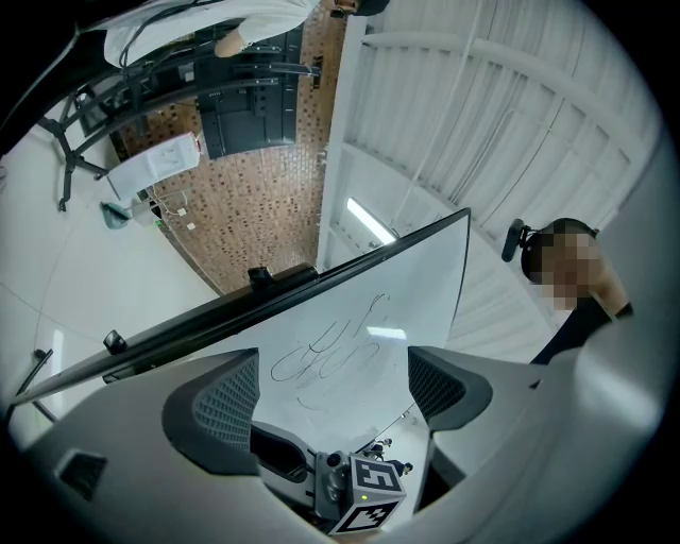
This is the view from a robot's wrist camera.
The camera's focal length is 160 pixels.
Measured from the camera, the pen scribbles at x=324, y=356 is 23 cm away.
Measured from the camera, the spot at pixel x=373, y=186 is 214 cm away.
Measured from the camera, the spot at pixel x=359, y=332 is 26 cm away.
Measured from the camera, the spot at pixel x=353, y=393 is 32 cm away.
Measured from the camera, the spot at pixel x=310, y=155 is 197 cm away.
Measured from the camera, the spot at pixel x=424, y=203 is 165 cm away.
